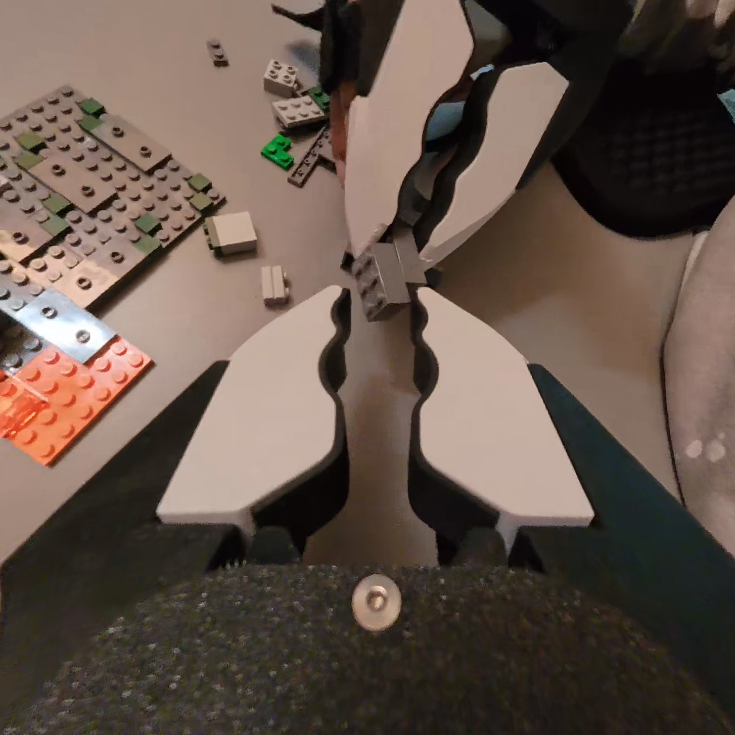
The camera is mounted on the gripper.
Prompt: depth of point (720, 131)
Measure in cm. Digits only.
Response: 27.5

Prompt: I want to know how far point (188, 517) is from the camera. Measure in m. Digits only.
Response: 0.066

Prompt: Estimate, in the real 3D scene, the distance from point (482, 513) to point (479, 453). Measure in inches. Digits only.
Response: 0.4

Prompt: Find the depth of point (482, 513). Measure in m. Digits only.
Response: 0.067

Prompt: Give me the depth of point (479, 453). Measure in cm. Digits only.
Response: 7.4

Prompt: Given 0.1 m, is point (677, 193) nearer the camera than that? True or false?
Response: false

